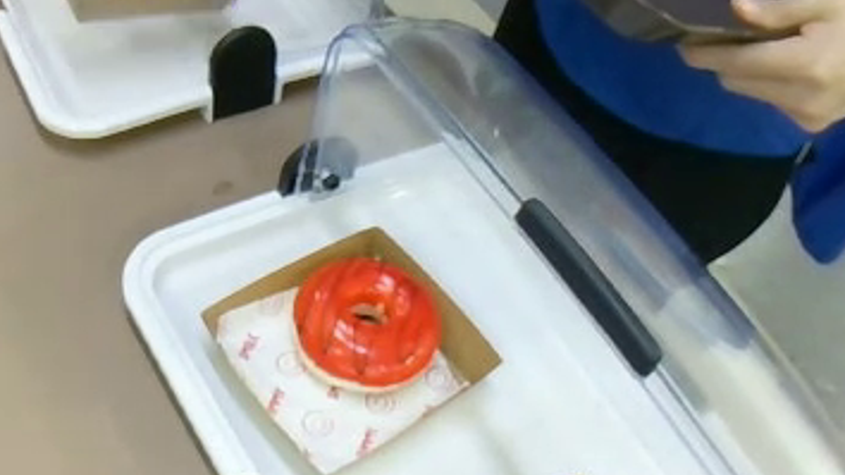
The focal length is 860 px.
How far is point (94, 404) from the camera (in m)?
0.508
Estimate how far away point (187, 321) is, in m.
0.531
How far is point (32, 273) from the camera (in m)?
0.547
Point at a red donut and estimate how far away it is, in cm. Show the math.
Position in the image: (368, 323)
Opposite edges: (294, 323), (440, 323)
Size in pixels = 440 - 294 = 146 px
True size ≈ 8.9 cm
Distance = focal length · true size / size in pixels = 860 · 8.9 / 146 = 52.4 cm
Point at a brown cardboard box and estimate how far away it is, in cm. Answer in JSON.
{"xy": [91, 5], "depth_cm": 59.6}
